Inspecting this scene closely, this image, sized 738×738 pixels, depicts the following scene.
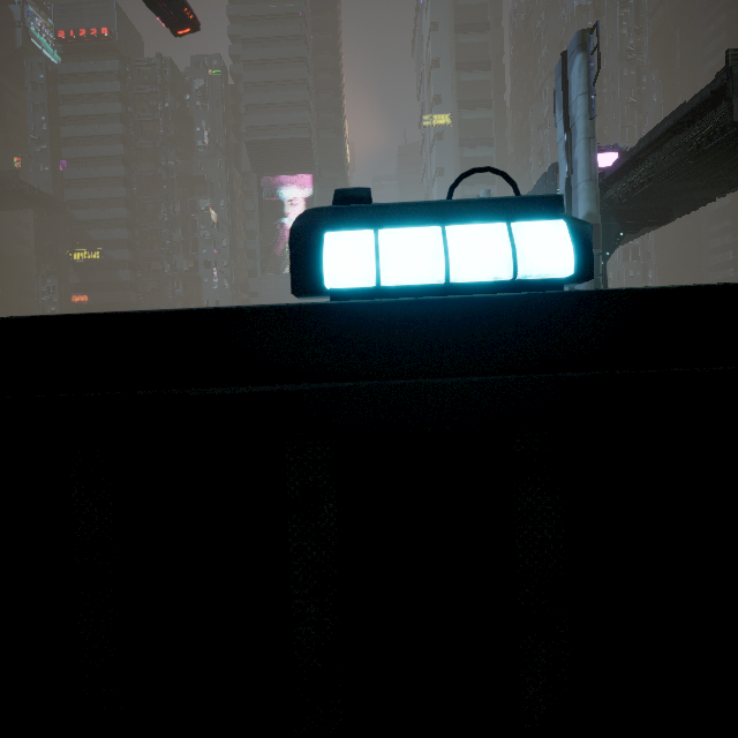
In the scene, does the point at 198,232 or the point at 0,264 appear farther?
the point at 0,264

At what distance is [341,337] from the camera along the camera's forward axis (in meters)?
1.63

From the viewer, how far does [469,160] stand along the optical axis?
194ft

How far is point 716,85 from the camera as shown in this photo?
10.2 meters

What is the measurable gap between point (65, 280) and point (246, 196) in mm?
30508

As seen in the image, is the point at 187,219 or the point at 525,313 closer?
the point at 525,313

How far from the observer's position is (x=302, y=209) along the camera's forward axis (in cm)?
7300

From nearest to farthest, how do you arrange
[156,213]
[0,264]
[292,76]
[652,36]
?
1. [292,76]
2. [156,213]
3. [0,264]
4. [652,36]

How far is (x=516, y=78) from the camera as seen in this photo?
77.8m

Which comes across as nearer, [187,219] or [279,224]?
[187,219]

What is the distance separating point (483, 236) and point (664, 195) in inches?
752

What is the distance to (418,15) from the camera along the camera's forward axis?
7425 cm

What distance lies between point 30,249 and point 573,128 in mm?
85820

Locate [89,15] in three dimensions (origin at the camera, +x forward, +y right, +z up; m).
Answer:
(52.88, -40.07, 50.64)

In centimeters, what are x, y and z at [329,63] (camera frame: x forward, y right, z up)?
(5656, -610, 4675)

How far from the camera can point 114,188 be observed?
53.2 metres

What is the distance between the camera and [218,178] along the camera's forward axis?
55844mm

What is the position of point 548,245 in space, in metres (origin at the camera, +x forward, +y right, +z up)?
(1.56, 0.76, 0.52)

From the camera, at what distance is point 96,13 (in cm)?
5284

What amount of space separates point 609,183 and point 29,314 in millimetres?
85932

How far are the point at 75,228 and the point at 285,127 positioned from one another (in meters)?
34.0

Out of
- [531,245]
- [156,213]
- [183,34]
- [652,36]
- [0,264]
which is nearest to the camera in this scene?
[531,245]

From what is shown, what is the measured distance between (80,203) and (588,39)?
6485cm
